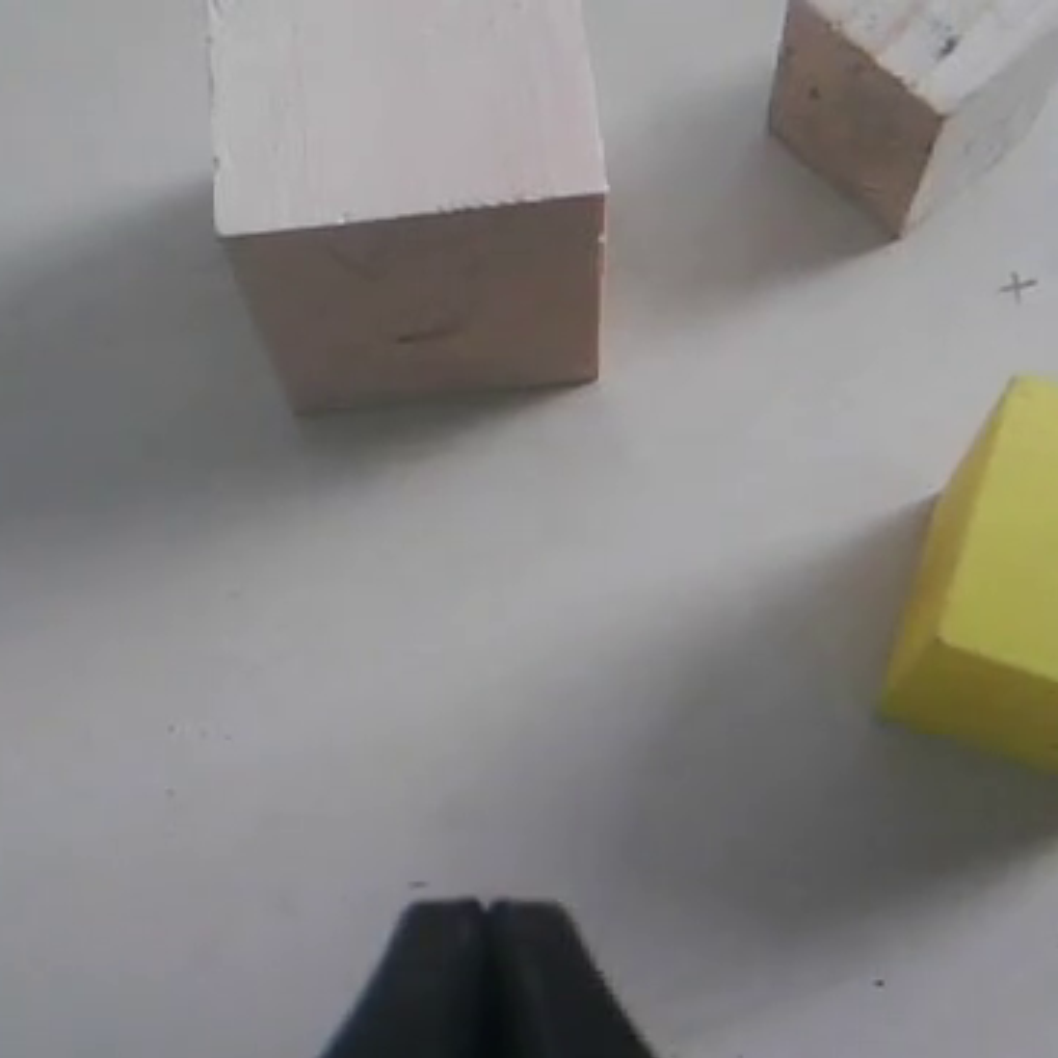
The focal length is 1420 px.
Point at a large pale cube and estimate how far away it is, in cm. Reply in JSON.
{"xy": [406, 192], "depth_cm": 28.8}
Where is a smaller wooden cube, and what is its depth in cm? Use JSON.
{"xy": [917, 93], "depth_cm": 31.0}
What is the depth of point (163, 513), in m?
0.352
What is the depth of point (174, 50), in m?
0.392
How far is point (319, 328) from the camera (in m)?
0.321
